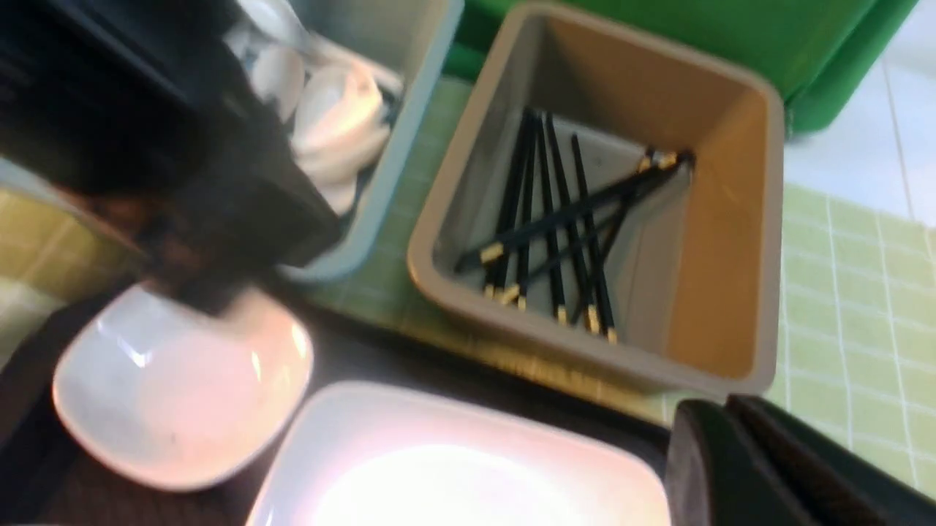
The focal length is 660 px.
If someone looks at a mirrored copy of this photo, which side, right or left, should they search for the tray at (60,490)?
right
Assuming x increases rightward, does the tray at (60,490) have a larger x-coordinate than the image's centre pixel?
no
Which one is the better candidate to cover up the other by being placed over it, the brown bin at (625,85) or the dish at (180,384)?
the brown bin
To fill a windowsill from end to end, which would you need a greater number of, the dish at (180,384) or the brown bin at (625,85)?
the dish
